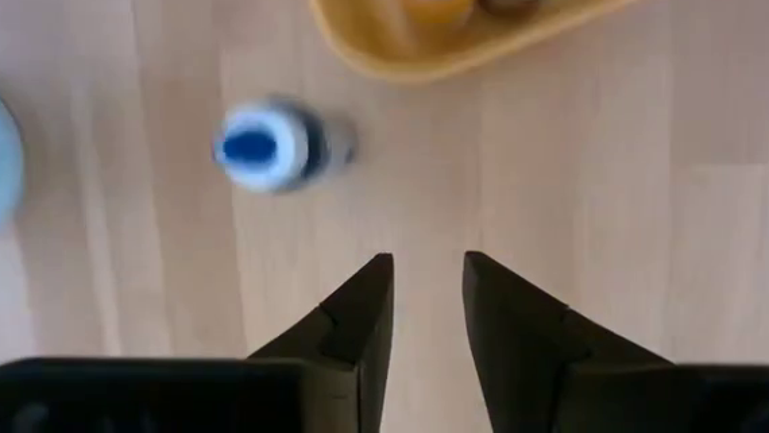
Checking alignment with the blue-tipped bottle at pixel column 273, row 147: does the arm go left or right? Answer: Left, I think.
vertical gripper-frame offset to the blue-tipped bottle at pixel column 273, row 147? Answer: Moving 21 millimeters up aligns it.
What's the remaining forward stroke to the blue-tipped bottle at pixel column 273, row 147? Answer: Something like 42 millimeters.
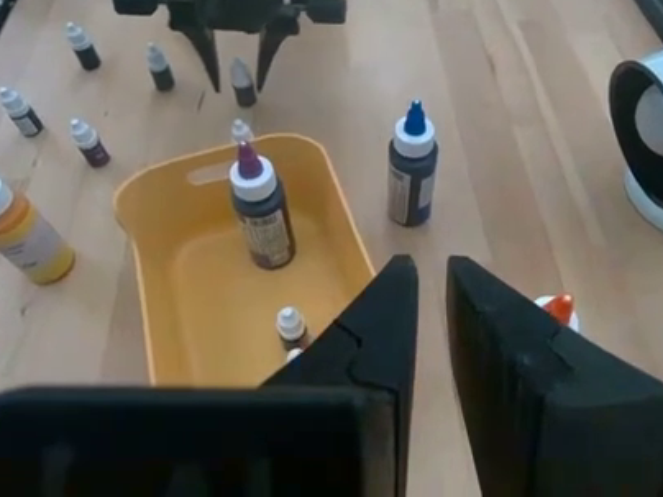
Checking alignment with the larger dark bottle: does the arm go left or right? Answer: Left, I think.
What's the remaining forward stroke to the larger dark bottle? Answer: Something like 228 millimeters.
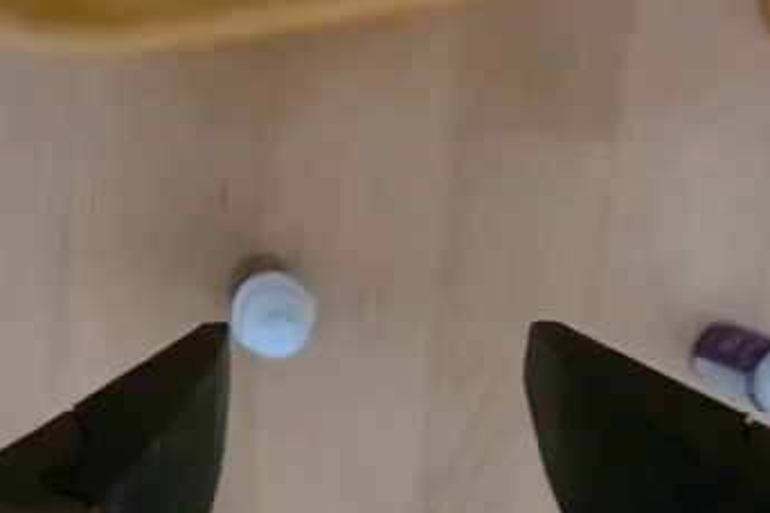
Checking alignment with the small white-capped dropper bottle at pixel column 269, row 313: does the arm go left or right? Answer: Left, I think.
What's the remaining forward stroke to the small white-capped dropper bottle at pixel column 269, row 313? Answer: Something like 36 millimeters.
